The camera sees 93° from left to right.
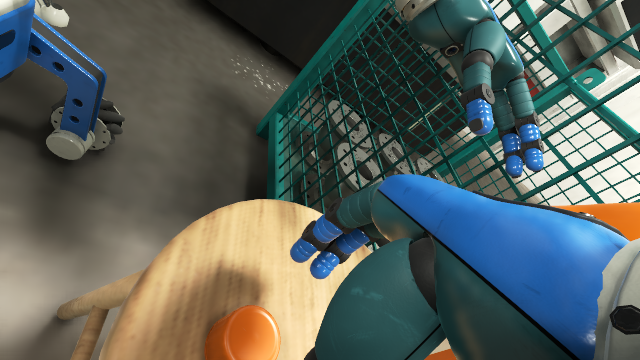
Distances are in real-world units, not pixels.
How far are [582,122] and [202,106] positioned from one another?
527.5cm

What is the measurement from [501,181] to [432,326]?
4.613 meters

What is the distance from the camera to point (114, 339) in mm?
158

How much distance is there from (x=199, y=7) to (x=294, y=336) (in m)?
1.528

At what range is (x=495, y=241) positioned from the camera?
0.065 meters

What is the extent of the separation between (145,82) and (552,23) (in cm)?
155.5

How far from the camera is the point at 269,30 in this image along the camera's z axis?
1424 mm

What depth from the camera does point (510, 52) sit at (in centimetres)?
26.8

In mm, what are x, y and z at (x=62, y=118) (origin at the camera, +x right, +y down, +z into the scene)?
(-468, -112, 553)

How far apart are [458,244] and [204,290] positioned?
0.179 meters

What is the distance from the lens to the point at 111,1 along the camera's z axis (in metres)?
0.996

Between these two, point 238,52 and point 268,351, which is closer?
point 268,351

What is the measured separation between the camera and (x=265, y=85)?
134.7cm

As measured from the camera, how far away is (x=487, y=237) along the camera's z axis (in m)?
0.067

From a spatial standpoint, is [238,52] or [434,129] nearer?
[238,52]

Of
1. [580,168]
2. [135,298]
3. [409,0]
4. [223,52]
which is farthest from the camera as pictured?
[223,52]

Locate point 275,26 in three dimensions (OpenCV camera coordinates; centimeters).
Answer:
(-20.6, -71.2, 141.3)

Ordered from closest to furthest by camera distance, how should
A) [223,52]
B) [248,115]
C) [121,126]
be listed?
[121,126] → [248,115] → [223,52]

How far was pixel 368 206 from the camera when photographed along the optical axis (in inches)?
5.71

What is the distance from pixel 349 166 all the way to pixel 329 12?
947 millimetres

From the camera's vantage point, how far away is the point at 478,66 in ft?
0.750

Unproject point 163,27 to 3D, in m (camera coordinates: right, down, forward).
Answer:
(-0.565, -0.551, 1.100)

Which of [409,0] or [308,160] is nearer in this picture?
[409,0]
